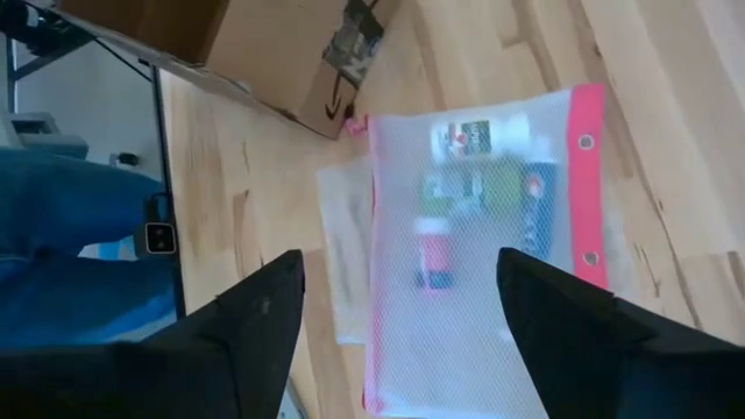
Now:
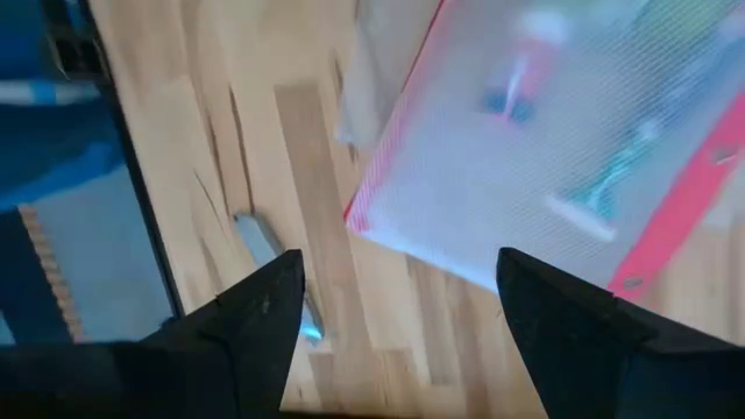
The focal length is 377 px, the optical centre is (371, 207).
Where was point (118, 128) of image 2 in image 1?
[175, 285]
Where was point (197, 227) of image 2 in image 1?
hidden
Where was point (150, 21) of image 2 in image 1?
[211, 211]
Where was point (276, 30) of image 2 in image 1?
[296, 216]
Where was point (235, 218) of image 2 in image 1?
hidden
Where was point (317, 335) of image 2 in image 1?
out of view
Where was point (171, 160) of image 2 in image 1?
hidden
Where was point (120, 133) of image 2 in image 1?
[176, 289]
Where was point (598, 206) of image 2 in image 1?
hidden
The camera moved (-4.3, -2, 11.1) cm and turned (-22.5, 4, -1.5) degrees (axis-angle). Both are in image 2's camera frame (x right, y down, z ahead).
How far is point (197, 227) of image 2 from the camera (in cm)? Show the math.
Match in image 1: hidden, so can't triangulate
Estimated depth: about 41.2 cm
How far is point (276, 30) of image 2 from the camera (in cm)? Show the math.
Match in image 1: (296, 216)
Lens distortion: small
With the camera's turn undone = (296, 216) rotated by (22.5, -4, 1.5) degrees = (263, 57)
Disparity in y = 57 - 30 = 27 px
Pixels from centre = 57 - 207 = -150 px
Depth = (focal length * move down - pixels from centre * move ahead) / disparity = (377 * (-2) - (-150) * 11.1) / 27 = (-754 - (-1665)) / 27 = 911 / 27 = 33.7 cm
